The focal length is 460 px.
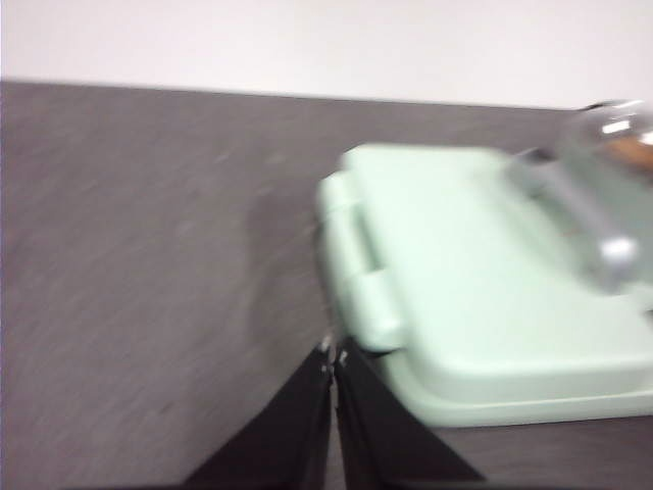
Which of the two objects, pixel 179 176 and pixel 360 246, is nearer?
pixel 360 246

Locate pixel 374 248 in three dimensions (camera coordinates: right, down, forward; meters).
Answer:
(0.029, 0.002, 0.326)

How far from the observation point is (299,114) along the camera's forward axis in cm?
65.0

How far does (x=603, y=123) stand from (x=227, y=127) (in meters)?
0.425

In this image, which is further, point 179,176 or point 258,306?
point 179,176

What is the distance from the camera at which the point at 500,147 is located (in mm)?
642

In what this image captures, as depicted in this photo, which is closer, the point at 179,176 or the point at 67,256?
the point at 67,256

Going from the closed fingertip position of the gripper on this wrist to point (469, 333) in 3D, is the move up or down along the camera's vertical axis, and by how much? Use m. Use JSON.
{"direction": "down", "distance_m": 0.021}

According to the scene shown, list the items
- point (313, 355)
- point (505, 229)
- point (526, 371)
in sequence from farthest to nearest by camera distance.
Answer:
point (505, 229) > point (526, 371) > point (313, 355)

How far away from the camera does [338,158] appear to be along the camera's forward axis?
573mm

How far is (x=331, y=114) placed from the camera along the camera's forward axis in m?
0.664

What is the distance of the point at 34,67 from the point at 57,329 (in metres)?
0.463

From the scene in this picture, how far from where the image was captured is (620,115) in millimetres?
432

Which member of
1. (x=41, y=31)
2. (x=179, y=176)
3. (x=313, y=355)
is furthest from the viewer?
(x=41, y=31)

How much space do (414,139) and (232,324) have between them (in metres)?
0.390

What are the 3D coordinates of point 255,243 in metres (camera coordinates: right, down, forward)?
(-0.074, -0.002, 0.436)

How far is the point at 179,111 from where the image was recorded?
2.028ft

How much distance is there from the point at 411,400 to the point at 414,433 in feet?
0.671

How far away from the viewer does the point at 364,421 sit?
3.21 inches

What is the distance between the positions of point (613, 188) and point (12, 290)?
468 mm

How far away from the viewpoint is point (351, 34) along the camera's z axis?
26.82 inches

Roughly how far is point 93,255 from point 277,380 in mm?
200

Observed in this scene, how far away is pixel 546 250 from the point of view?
33.2 centimetres

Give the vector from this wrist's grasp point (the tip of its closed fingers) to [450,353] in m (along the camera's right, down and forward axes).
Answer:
(0.063, 0.030, 0.131)

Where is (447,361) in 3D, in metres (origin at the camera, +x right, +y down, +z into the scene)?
(0.062, 0.063, 0.252)

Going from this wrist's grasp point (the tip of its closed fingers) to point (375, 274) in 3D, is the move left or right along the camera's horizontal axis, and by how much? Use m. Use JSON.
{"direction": "right", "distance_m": 0.027}

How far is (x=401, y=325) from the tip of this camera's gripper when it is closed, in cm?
15.9
